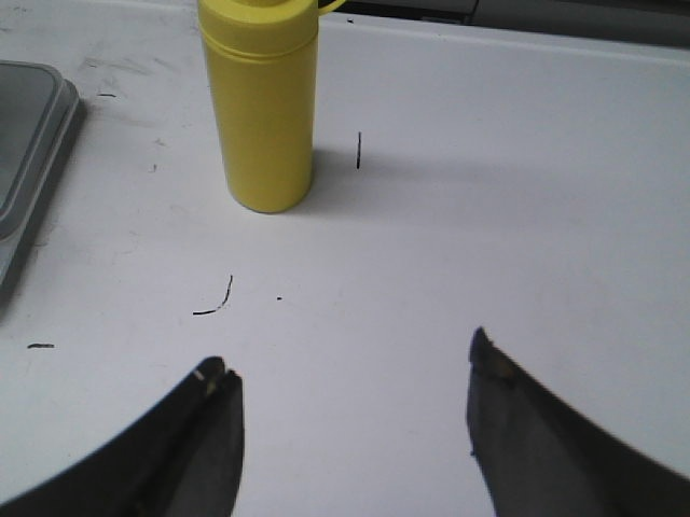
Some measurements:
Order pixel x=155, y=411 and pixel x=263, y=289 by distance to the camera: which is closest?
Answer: pixel x=155, y=411
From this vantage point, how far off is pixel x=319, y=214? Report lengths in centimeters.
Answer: 39.9
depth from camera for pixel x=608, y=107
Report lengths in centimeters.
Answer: 48.2
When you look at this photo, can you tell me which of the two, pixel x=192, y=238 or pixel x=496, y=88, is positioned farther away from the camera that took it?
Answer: pixel x=496, y=88
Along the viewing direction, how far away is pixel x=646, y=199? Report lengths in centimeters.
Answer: 43.2
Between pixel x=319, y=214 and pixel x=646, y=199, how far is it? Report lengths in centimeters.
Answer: 26.5
